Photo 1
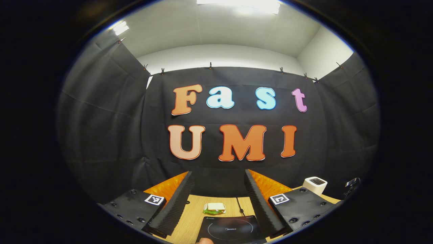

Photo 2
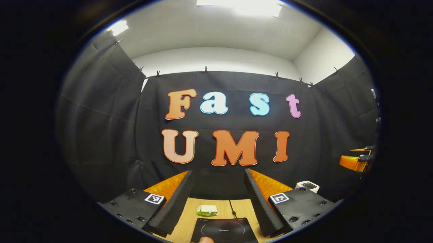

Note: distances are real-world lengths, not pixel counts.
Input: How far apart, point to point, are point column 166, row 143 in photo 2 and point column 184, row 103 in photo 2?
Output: 412 millimeters
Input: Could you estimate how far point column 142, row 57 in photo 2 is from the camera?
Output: Around 2036 millimeters.
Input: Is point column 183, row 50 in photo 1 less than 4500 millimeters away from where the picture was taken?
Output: Yes
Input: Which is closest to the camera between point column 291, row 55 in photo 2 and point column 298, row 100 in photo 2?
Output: Closer: point column 298, row 100 in photo 2
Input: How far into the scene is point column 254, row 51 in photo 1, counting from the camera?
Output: Point column 254, row 51 in photo 1 sits about 1960 millimeters away.
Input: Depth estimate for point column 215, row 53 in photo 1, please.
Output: The depth is 1983 millimeters.
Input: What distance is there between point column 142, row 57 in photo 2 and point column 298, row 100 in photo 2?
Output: roughly 3757 millimeters
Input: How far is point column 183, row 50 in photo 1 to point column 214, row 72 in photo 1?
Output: 2039 millimeters or so.
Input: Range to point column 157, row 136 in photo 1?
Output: 861 millimeters, roughly.
